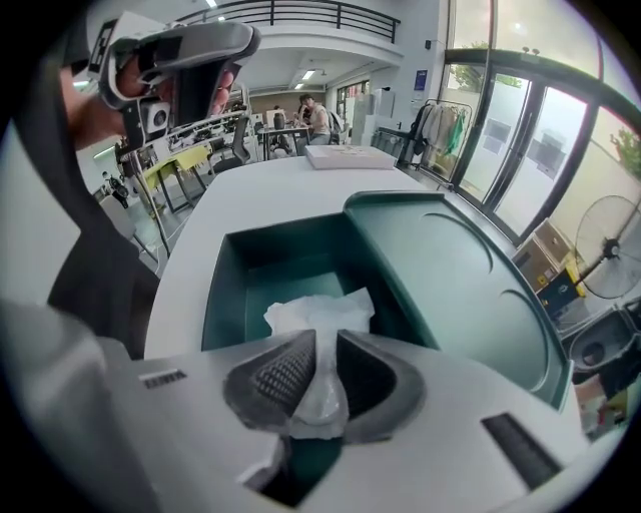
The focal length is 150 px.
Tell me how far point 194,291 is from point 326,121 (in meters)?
2.539

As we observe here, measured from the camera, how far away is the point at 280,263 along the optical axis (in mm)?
200

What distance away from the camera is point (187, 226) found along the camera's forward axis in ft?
0.762

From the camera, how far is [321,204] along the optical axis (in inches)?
10.92

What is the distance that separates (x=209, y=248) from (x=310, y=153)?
37.7 centimetres

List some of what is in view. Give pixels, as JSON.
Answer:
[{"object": "crinkled white plastic packet", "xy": [318, 308]}]

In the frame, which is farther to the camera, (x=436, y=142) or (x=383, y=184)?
(x=436, y=142)

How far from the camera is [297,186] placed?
12.83 inches

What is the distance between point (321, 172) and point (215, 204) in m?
0.275

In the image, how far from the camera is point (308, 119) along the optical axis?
1821 mm

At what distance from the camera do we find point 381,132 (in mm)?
2828

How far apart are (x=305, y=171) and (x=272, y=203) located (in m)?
0.177

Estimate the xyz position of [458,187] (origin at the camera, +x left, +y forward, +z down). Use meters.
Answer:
(-2.579, 2.246, -1.280)

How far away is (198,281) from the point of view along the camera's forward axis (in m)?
0.163

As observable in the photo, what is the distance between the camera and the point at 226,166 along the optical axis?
5.173 feet

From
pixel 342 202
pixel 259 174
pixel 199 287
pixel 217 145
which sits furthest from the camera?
pixel 217 145

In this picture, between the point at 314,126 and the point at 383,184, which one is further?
the point at 314,126

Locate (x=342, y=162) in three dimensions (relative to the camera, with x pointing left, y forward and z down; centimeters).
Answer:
(-4.7, 39.8, -26.3)
